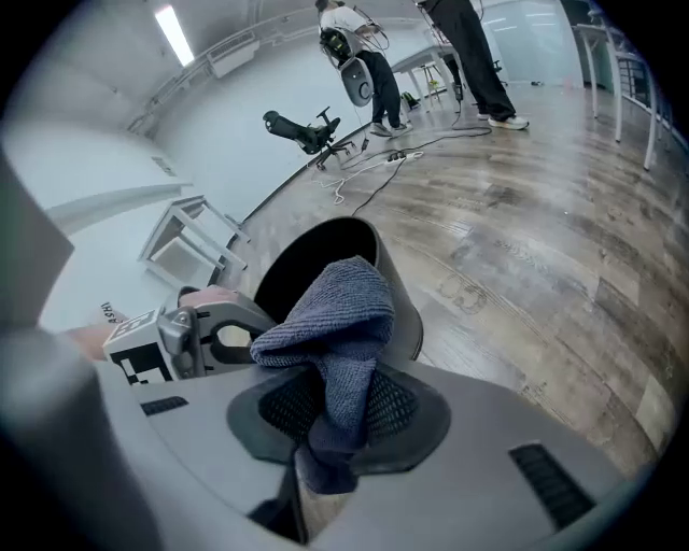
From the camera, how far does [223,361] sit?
15.9 centimetres

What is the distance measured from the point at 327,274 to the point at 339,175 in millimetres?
1536

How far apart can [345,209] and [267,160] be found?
2.983 meters

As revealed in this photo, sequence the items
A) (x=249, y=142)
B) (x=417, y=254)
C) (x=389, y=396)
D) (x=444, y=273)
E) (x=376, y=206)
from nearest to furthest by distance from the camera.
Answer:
(x=389, y=396) < (x=444, y=273) < (x=417, y=254) < (x=376, y=206) < (x=249, y=142)

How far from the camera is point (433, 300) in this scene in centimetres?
34.2

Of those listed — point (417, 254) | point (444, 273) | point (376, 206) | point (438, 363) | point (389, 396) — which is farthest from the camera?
point (376, 206)

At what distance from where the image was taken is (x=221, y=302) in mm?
149

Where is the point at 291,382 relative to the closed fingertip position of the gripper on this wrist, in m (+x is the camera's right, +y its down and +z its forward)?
(-0.017, -0.001, -0.039)

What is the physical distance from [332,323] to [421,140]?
149.9 cm

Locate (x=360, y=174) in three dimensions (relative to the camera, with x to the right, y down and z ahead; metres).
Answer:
(0.133, -0.733, 1.090)

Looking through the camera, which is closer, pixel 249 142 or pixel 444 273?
pixel 444 273

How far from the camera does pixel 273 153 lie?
2623 mm

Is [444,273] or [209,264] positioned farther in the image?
[209,264]

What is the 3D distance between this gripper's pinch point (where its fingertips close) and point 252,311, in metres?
0.110

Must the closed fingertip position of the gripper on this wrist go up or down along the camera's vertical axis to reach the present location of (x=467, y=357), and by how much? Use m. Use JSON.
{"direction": "down", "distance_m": 0.103}

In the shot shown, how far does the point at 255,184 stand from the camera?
2.789 metres

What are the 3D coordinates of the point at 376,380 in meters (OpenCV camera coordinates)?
(0.019, 0.058, 0.079)

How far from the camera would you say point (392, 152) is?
1.071 meters

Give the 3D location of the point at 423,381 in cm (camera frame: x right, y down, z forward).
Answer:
(3.7, 4.9, 6.2)

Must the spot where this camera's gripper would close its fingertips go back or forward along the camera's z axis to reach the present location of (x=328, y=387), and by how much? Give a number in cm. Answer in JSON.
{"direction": "back", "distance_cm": 2.4}

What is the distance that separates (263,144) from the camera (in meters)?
2.455

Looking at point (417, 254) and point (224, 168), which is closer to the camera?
point (417, 254)

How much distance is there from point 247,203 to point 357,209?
3.143 meters

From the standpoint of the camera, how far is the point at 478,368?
21.8 centimetres

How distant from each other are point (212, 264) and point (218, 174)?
196.4 centimetres

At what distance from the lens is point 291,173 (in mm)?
2993

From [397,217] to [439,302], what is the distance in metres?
0.371
